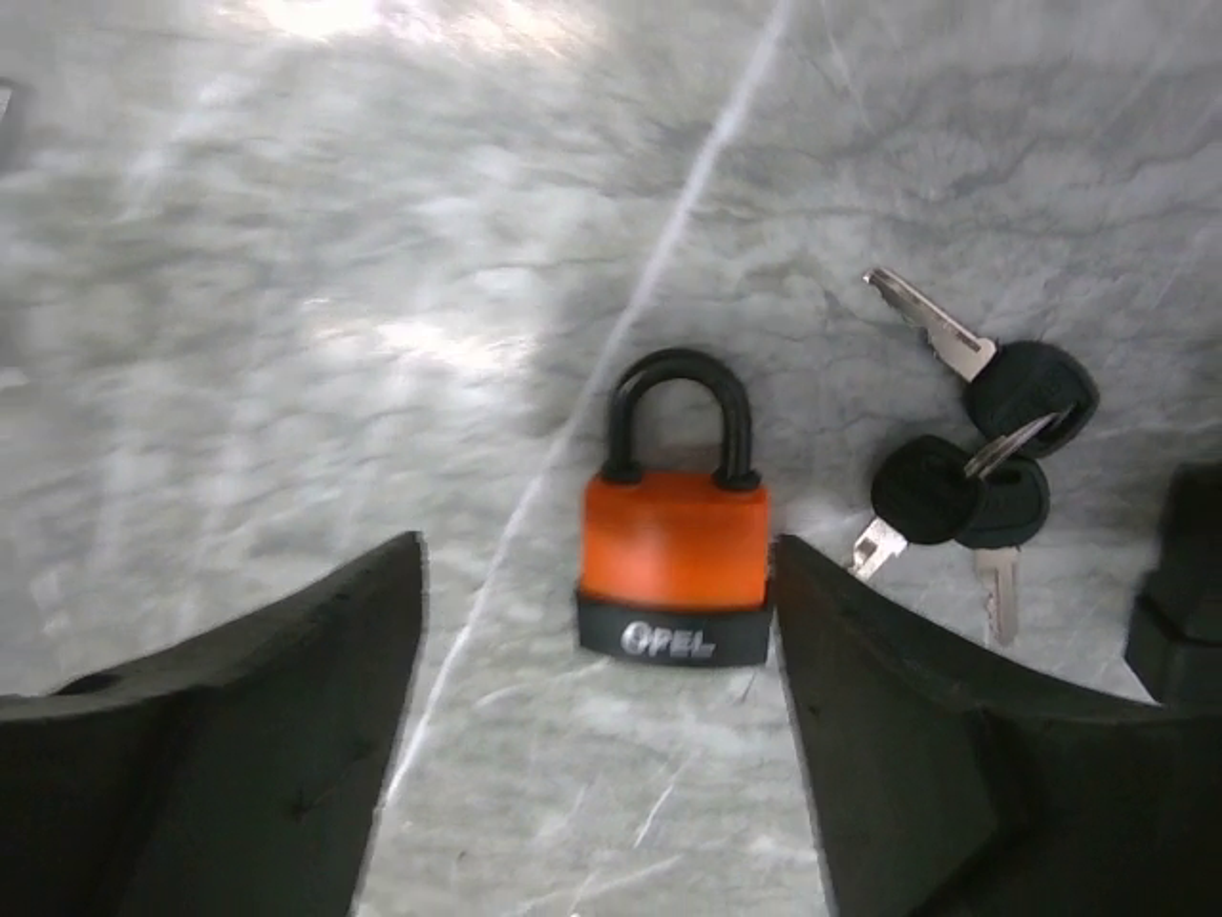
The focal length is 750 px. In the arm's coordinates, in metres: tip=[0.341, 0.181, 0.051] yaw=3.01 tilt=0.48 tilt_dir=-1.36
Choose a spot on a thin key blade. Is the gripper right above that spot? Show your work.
Thin key blade: at (965, 352)
Going straight down, the gripper lands at: (615, 507)
Error right in the image ≈ 0.071 m
Error up in the image ≈ 0.034 m
Image right, in the arm's axes = (cos(yaw), sin(yaw)) = (cos(3.01), sin(3.01)) = (-0.991, 0.131)
Image up, in the arm's axes = (-sin(yaw), cos(yaw)) = (-0.131, -0.991)
Move = error right × image right + error up × image up = 0.071 × (-0.991, 0.131) + 0.034 × (-0.131, -0.991) = (-0.075, -0.024) m
New position = tip + move = (0.341, 0.181) + (-0.075, -0.024) = (0.266, 0.157) m
Length of the move = √((-0.075)² + (-0.024)²) = 0.079 m
Lined up (within 0.02 m)? 0.079 ≥ 0.02, so no
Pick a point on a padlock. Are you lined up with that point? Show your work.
Padlock: at (673, 587)
Going straight down, the gripper lands at: (615, 507)
Error right in the image ≈ 0.014 m
Error up in the image ≈ -0.016 m
Image right, in the arm's axes = (cos(yaw), sin(yaw)) = (cos(3.01), sin(3.01)) = (-0.991, 0.131)
Image up, in the arm's axes = (-sin(yaw), cos(yaw)) = (-0.131, -0.991)
Move = error right × image right + error up × image up = 0.014 × (-0.991, 0.131) + (-0.016) × (-0.131, -0.991) = (-0.012, 0.018) m
New position = tip + move = (0.341, 0.181) + (-0.012, 0.018) = (0.329, 0.199) m
Length of the move = √((-0.012)² + 0.018²) = 0.022 m
Lined up (within 0.02 m)? 0.022 ≥ 0.02, so no
